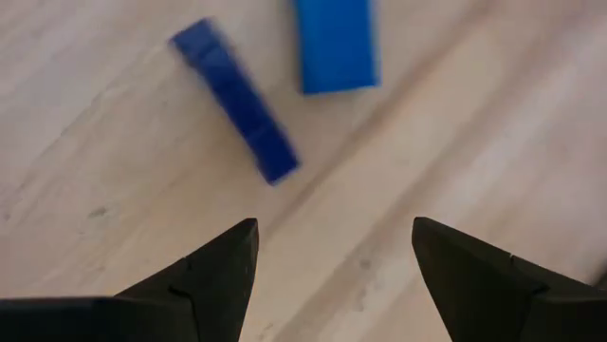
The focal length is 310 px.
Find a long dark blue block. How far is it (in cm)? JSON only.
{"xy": [234, 100], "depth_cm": 11.2}
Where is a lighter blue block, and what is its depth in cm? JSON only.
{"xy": [337, 43], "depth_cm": 13.5}
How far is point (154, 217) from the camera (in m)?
0.144
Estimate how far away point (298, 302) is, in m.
0.175
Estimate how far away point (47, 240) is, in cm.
13.3
